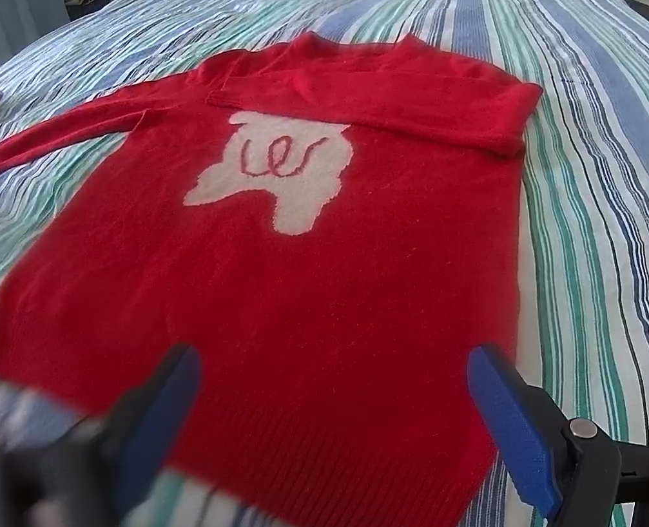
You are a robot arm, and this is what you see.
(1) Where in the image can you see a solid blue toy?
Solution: I don't see the solid blue toy anywhere in the frame.
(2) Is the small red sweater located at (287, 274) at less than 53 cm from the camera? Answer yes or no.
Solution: Yes
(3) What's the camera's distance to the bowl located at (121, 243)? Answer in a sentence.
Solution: This photo doesn't show any bowl.
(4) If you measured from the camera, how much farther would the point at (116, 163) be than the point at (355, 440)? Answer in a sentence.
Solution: Compared with the point at (355, 440), the point at (116, 163) is farther from the lens by 15.9 cm.
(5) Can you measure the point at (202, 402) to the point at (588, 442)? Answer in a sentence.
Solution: Between the point at (202, 402) and the point at (588, 442), the distance is 16.2 cm.
